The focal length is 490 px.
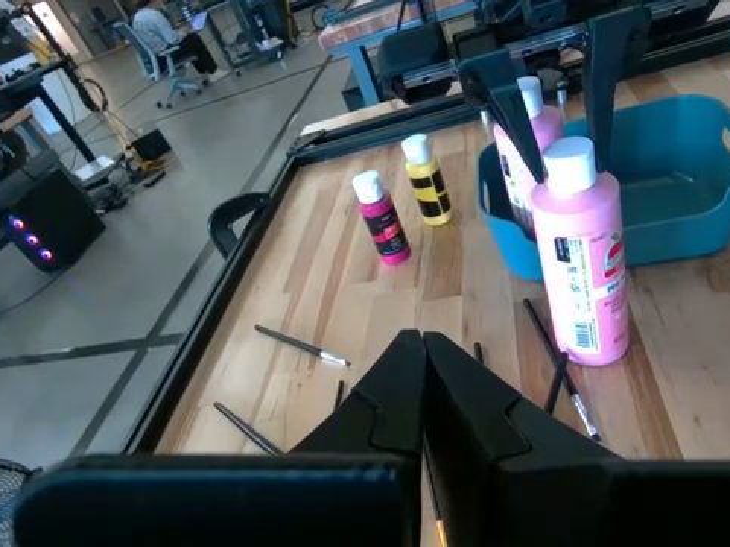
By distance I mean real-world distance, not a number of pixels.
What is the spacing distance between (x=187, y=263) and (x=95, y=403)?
0.904 m

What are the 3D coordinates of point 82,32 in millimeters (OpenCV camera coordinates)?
(-2945, -2518, 5195)

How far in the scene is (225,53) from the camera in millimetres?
5676

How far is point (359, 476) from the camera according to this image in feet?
0.112

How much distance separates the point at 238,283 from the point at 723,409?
49.2 centimetres

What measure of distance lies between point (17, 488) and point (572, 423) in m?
1.462

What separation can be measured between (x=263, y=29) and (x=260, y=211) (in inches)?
235.22

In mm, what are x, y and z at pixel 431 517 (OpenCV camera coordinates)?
(41, 152, 303)

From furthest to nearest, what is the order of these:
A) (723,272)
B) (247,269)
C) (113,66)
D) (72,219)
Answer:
(113,66)
(72,219)
(247,269)
(723,272)

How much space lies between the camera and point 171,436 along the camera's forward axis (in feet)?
1.455

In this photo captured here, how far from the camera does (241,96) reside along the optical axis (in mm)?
5162

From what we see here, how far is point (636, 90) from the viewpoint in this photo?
2.053 ft

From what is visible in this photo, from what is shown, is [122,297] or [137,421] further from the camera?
[122,297]

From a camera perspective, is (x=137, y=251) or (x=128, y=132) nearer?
(x=137, y=251)

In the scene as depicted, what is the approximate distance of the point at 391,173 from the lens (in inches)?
27.02

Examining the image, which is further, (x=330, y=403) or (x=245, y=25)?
(x=245, y=25)

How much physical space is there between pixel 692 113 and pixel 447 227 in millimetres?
246

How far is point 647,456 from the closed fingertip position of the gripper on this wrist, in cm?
24.9

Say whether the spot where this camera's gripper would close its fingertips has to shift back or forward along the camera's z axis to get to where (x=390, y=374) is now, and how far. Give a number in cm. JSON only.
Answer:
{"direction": "back", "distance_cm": 2.7}

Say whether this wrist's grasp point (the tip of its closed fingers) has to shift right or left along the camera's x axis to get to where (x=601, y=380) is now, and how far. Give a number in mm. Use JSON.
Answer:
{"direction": "right", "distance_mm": 150}

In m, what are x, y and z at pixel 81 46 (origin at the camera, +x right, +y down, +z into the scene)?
(-2.959, -2.373, 5.193)

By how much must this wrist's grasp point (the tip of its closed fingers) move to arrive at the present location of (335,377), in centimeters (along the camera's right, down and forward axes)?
(-3.9, 7.0, 31.8)

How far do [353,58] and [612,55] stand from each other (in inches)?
63.26

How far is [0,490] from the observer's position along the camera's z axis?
124.6cm

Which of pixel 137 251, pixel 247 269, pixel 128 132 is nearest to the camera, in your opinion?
pixel 247 269

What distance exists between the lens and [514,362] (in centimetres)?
37.2

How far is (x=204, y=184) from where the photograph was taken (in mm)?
3506
